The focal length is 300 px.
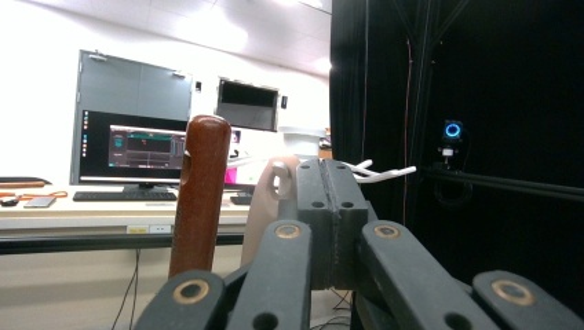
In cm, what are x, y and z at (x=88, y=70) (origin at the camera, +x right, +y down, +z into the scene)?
(-245.6, -113.9, 357.0)

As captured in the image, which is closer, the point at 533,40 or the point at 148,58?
the point at 533,40

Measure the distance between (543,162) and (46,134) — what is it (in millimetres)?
4467

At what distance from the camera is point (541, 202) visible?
1008 mm

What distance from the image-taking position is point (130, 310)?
1258mm

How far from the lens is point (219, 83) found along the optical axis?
434.9 cm

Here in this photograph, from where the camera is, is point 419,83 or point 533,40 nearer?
point 533,40

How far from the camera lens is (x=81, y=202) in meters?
1.248

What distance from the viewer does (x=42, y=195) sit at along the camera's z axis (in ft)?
4.173

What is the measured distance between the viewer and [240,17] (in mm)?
3512

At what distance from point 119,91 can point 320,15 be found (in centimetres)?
261.7

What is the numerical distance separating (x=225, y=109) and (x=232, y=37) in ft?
3.405

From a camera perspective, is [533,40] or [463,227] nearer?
[533,40]

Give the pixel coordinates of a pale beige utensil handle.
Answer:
(272, 200)

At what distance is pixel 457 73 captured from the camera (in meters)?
1.279

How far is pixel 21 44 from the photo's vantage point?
330.1 centimetres

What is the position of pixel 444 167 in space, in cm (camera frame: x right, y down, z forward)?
(66.6, 0.8, 130.9)

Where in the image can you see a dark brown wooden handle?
(200, 193)

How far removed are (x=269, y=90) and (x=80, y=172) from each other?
11.871 feet
